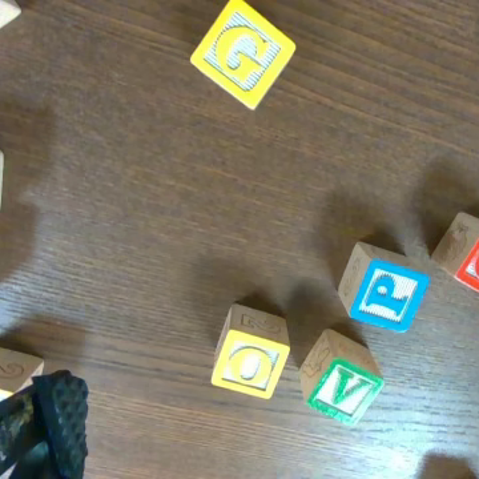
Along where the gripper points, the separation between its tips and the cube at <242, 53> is 0.112 m.
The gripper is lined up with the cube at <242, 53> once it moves 0.021 m left and 0.064 m up.
